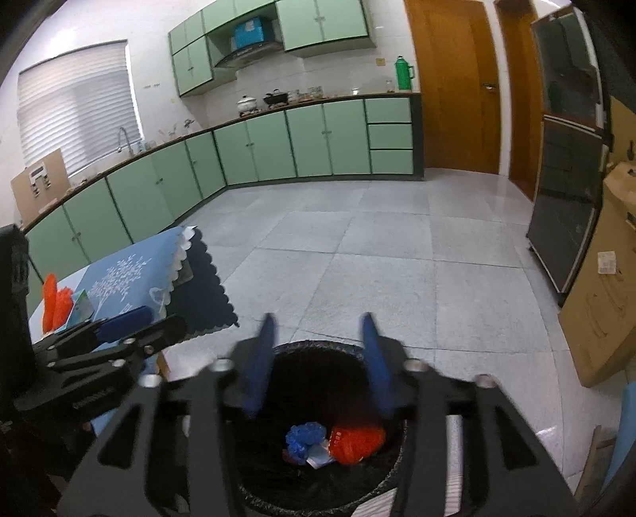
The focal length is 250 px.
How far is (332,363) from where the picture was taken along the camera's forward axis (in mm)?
430

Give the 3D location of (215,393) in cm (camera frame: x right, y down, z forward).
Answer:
(-3.2, 4.1, 6.2)

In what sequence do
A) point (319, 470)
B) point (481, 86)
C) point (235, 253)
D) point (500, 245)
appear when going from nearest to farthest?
point (319, 470) → point (500, 245) → point (235, 253) → point (481, 86)

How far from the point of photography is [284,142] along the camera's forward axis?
6.790 feet

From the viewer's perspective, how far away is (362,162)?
1958mm

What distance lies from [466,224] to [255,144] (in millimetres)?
1990

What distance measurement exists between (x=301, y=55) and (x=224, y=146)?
1270 mm

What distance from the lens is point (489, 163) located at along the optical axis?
6.329 ft

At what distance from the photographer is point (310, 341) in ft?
1.457

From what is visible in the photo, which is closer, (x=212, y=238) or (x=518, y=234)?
(x=518, y=234)

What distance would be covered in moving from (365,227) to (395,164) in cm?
88.4

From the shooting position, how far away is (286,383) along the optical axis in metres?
0.450

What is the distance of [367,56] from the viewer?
172.3 cm

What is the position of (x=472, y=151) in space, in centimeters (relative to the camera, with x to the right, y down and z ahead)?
(155.8, -111.0, 193.4)

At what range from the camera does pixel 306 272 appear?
1.111 m

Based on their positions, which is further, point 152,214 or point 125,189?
point 152,214

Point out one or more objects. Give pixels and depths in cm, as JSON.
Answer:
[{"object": "red bag", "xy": [358, 438], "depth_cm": 36.5}]

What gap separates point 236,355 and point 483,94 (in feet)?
9.006
